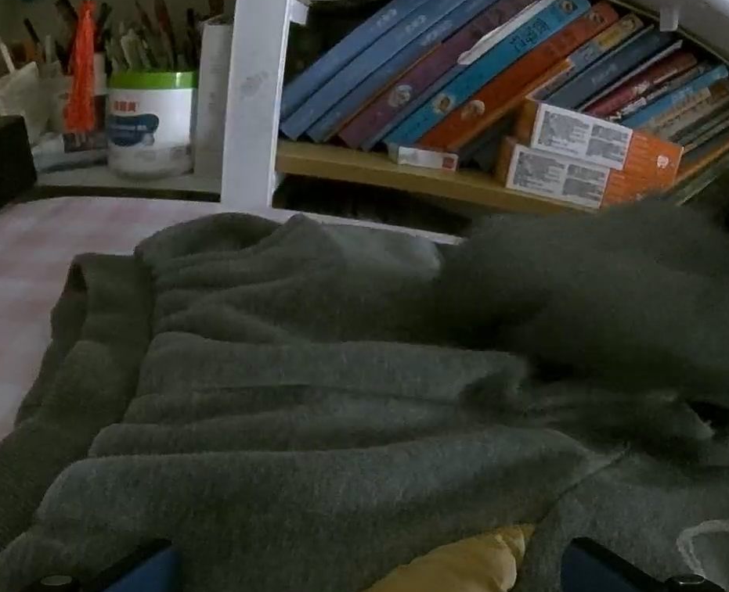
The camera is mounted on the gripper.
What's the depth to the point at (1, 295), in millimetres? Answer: The depth is 285 millimetres.
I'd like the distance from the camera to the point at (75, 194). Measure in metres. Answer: About 0.504 metres from the camera.
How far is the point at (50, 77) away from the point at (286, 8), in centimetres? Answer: The distance is about 32.4 centimetres.
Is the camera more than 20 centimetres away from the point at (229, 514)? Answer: No.
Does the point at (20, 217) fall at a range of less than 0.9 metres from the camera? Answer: Yes.
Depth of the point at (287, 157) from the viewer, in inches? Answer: That's 18.9 inches.
